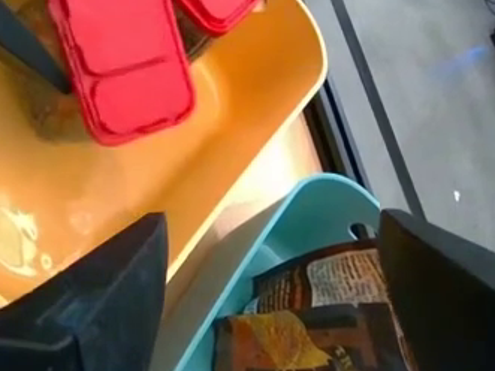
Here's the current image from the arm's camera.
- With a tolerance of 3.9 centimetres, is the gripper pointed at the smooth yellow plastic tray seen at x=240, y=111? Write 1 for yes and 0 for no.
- 1
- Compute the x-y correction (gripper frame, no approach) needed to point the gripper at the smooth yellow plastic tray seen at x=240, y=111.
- 0.2 centimetres to the left, then 2.6 centimetres down.
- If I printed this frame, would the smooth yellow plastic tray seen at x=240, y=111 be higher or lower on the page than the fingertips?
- Higher.
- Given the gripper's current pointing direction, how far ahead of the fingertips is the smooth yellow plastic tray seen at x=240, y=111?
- ~19.7 centimetres.
